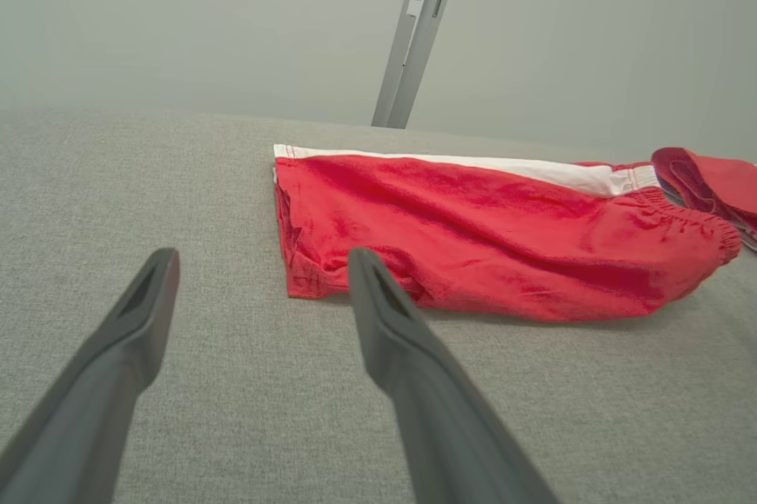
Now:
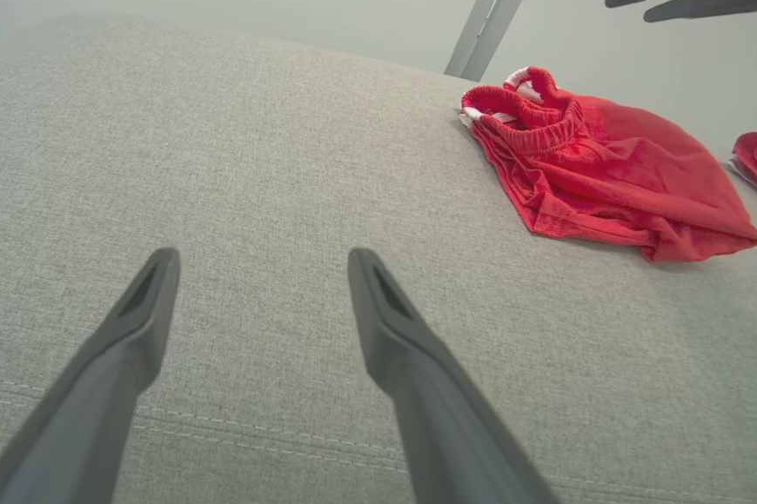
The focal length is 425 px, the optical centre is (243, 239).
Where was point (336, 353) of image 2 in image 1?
[284, 486]
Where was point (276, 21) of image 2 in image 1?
[204, 88]
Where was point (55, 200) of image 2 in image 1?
out of view
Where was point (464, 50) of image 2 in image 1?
[387, 99]
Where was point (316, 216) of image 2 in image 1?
[250, 323]
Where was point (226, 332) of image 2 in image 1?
[163, 485]
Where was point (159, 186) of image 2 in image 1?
[80, 316]
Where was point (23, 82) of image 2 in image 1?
out of view
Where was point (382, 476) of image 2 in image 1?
out of view
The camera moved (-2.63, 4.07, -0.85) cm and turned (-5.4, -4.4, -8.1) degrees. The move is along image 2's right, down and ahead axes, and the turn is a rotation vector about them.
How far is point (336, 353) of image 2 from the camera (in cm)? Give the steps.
Same point in image 1: (284, 486)
Lens distortion: small
Corrected for the turn = (284, 486) rotated by (5.4, 4.4, 8.1) degrees = (283, 442)
Parallax in y = 442 - 353 = 89 px
Pixels from centre = 442 - 239 = 203 px
Depth = (focal length · move down - pixels from centre · move ahead) / parallax = (425 · 4.07 - 203 · (-0.85)) / 89 = (1729.75 - (-172.55)) / 89 = 1902.3 / 89 = 21.4 cm
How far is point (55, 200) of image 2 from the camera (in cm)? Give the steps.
Same point in image 1: out of view, so can't triangulate
Depth by eye ≈ 23.9 cm
